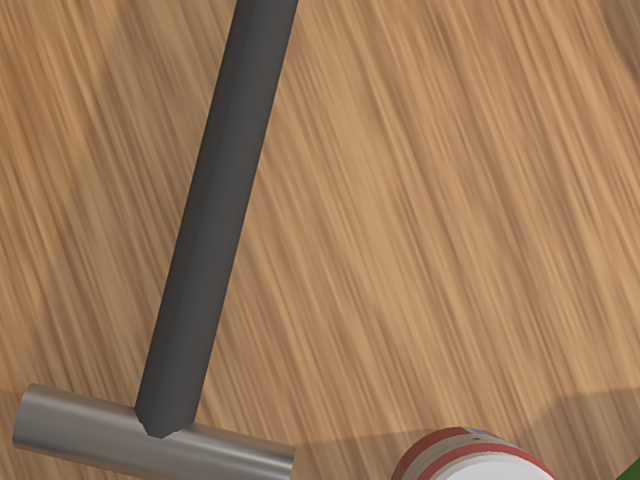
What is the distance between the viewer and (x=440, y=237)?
1.662 ft

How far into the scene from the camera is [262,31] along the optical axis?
19.20 inches

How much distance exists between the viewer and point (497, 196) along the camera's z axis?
0.508 meters

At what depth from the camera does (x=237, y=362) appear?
0.502m

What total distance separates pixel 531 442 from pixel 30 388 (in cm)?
20.5

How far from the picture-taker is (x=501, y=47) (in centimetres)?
51.3

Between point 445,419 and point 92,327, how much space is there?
0.152 m

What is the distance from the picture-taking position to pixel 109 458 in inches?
18.70

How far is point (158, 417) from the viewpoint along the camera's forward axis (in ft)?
1.560

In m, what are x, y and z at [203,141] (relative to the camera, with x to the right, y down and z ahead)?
(-0.047, -0.040, 0.490)

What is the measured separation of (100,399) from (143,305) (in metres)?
0.043

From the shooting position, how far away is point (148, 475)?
0.478m

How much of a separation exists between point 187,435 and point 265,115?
132mm

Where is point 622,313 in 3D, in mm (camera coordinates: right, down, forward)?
(126, 31, 504)

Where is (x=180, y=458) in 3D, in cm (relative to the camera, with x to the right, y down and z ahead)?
(-5.5, 8.6, 47.3)

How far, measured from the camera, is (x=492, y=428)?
1.642 ft

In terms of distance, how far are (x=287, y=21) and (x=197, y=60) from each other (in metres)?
0.045

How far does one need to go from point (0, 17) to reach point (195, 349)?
0.167 m
